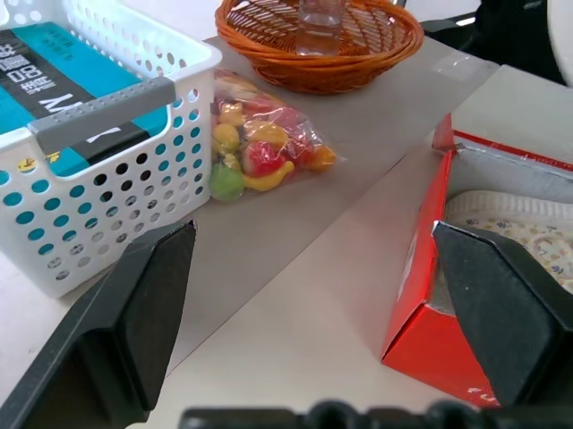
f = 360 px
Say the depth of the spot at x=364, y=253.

28.0cm

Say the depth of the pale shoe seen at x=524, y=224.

26.0cm

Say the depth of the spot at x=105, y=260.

25.5cm

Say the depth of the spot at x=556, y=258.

23.5cm

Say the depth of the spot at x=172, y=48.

24.9cm

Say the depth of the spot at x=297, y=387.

20.7cm

